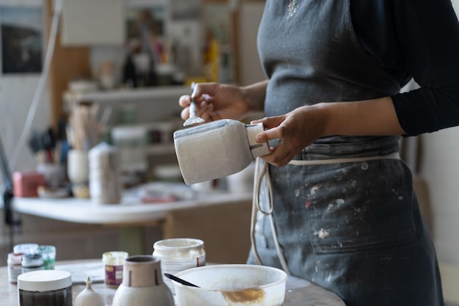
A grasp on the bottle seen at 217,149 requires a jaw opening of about 9 centimeters.
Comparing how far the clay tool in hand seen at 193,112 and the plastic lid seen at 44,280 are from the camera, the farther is the clay tool in hand.
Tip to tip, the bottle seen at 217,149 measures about 14 centimeters.
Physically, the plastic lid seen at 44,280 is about 8 centimeters in length.
